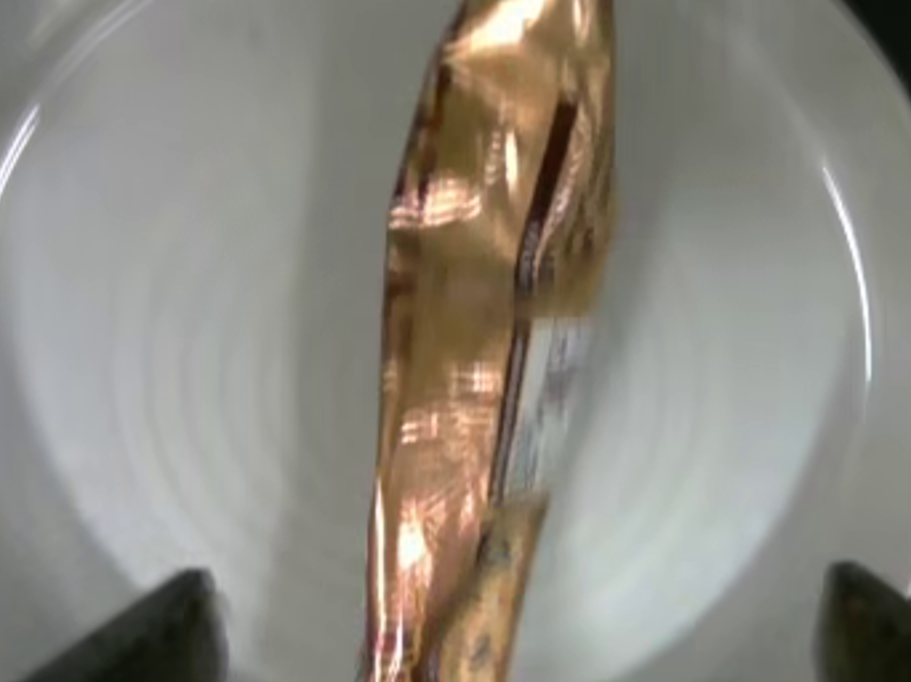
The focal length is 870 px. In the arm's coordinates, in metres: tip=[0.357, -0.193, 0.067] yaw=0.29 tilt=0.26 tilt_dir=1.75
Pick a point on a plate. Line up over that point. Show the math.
Plate: pixel (113, 294)
Spot straight below the gripper: (513, 496)
Error right in the image ≈ -0.073 m
Error up in the image ≈ 0.023 m
Image right, in the arm's axes = (cos(yaw), sin(yaw)) = (cos(0.29), sin(0.29)) = (0.958, 0.286)
Image up, in the arm's axes = (-sin(yaw), cos(yaw)) = (-0.286, 0.958)
Move = error right × image right + error up × image up = -0.073 × (0.958, 0.286) + 0.023 × (-0.286, 0.958) = (-0.077, 0.001) m
Goal = tip + move = (0.357, -0.193) + (-0.077, 0.001) = (0.280, -0.192) m
Distance to move = √((-0.077)² + 0.001²) = 0.077 m
Lined up before the move (within 0.02 m)? 0.077 ≥ 0.02, so no
